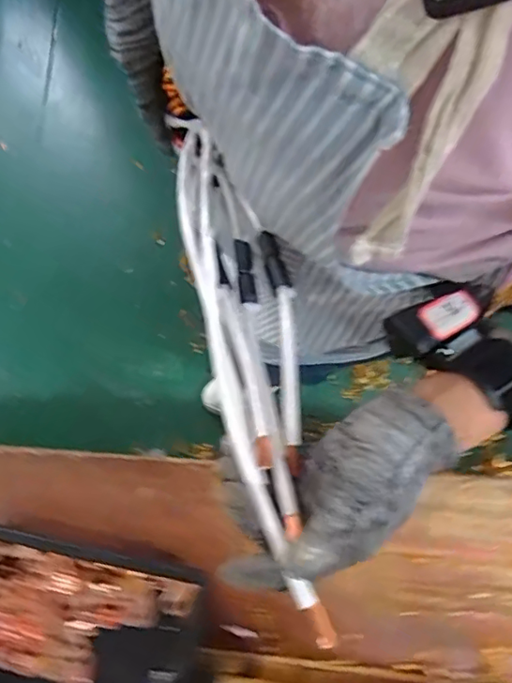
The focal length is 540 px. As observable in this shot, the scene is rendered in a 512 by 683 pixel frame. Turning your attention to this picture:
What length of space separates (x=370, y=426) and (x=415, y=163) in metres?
0.16

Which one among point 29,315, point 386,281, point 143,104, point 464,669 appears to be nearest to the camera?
point 386,281

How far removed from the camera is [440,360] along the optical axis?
0.34 m

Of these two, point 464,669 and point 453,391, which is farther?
point 464,669

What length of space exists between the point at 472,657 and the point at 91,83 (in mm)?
1523

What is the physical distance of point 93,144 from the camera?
1474 millimetres

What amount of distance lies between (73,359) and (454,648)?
1136 millimetres

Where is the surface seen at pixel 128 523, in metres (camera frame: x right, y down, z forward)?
(-0.124, 0.178, 0.527)

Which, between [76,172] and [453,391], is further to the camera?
[76,172]

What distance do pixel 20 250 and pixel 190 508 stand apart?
1095 mm

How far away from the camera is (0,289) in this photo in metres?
1.36

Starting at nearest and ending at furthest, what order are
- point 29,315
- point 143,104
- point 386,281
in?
point 386,281 < point 143,104 < point 29,315

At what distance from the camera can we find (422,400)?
32.0cm

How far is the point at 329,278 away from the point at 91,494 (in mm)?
324

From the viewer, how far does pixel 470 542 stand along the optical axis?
0.54 m

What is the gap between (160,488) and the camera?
21.49 inches

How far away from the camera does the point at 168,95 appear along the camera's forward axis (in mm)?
453

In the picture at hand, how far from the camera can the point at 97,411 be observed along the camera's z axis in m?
1.29

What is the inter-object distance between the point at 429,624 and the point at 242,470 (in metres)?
0.34

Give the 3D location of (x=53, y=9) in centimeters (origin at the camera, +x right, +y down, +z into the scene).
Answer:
(-52.4, -85.9, 139.9)

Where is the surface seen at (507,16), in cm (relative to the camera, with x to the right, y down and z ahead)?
(7.6, -9.8, 16.3)

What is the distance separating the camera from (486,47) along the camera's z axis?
0.17 meters
